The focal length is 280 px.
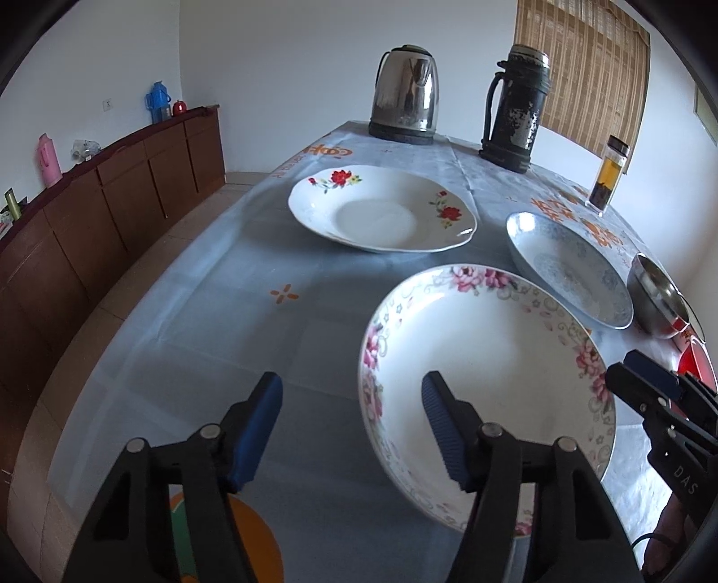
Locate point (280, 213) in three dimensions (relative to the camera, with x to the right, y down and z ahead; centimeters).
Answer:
(-7.3, -9.7, 26.8)

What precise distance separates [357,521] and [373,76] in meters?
2.003

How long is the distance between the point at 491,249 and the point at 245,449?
0.273m

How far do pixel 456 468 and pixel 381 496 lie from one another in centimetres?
6.0

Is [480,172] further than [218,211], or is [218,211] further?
[218,211]

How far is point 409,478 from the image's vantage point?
3.88 inches

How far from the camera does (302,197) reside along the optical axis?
24.6 cm

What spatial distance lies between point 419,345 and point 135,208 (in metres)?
1.925

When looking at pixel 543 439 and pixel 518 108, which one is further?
pixel 518 108

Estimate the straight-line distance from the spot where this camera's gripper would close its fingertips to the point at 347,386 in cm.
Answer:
2.0

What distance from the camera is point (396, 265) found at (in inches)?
8.70

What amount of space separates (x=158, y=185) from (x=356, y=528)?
6.844 feet

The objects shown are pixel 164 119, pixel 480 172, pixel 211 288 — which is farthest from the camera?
pixel 164 119

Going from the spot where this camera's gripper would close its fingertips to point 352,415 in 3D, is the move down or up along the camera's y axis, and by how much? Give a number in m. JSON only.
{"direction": "down", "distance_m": 0.023}

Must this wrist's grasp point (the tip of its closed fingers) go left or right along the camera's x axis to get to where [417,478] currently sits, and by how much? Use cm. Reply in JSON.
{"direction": "right", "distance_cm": 3.0}

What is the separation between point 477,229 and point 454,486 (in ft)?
0.861

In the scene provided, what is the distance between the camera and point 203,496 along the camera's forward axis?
4.7 cm

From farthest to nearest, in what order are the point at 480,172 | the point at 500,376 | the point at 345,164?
the point at 480,172 > the point at 345,164 > the point at 500,376

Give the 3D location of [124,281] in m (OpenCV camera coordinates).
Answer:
(-1.413, -0.156, 1.280)

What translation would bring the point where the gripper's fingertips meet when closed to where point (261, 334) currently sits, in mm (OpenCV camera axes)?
(-56, -17, 37)

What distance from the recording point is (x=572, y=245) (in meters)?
0.255

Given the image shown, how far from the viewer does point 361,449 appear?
0.125 meters

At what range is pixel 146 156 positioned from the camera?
3.947ft

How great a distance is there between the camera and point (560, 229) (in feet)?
0.858

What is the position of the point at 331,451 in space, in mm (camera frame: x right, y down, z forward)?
(-9, 72, 123)

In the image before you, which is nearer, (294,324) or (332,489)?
(332,489)

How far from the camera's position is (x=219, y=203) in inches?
74.66
